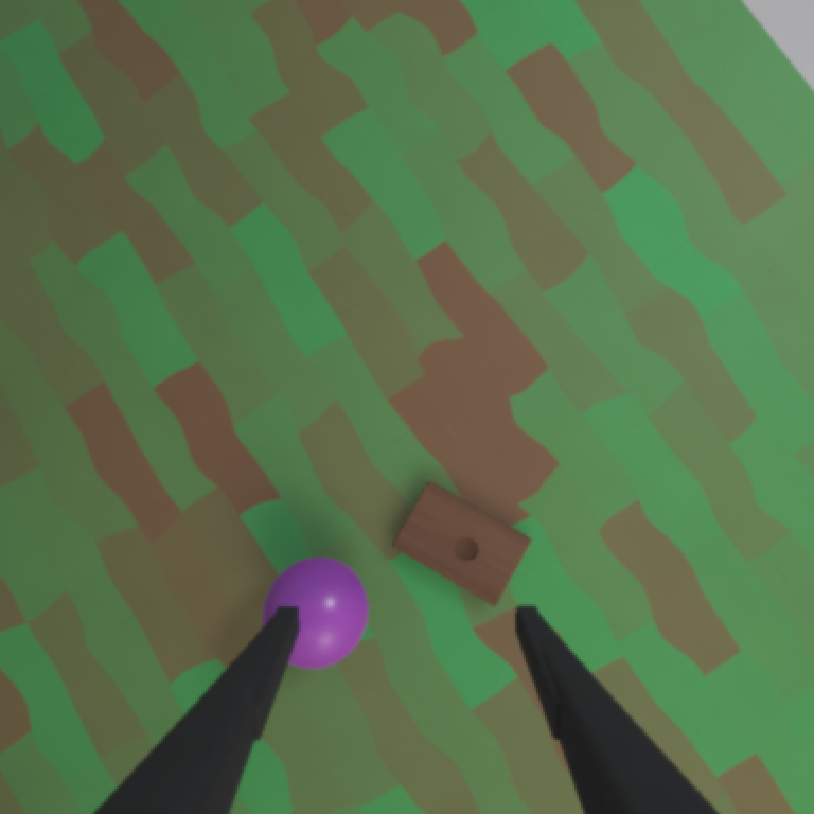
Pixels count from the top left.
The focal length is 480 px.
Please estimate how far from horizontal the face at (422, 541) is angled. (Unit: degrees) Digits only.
0
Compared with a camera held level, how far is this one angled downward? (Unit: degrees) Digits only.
84
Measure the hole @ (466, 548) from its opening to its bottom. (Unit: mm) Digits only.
4
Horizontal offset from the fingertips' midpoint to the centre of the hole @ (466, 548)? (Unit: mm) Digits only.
27
